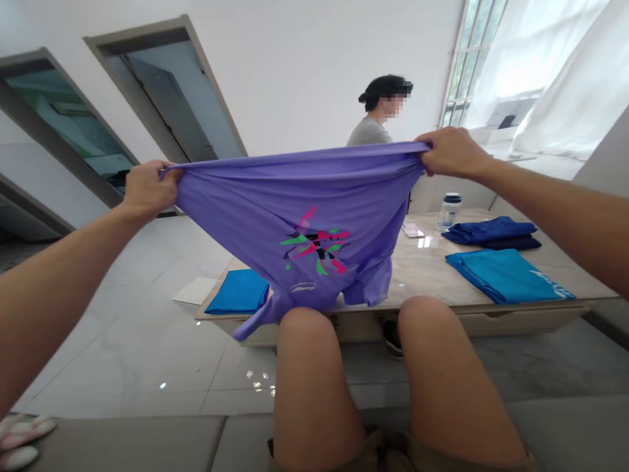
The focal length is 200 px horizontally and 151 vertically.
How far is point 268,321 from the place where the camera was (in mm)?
512

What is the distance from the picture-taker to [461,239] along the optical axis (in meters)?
0.84

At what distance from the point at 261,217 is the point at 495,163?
370 mm

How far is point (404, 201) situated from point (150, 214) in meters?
0.45

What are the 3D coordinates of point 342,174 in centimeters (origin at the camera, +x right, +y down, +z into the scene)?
(4.8, -14.4, 35.7)

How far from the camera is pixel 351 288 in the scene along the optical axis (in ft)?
2.07

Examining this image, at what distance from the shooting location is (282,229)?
0.44 m

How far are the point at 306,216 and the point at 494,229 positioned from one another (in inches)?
31.99

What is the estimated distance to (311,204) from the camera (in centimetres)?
40.8

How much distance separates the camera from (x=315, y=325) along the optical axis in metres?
0.40

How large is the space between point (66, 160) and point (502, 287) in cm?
425.1

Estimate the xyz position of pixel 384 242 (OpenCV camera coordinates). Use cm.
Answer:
(17.7, 2.3, 52.0)

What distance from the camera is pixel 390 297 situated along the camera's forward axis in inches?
26.07

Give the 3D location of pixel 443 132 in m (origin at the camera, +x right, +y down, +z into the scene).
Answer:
(0.193, -0.204, 0.303)

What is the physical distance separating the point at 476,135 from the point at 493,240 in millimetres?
1692

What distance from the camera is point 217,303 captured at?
0.70 m

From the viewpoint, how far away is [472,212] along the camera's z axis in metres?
1.02
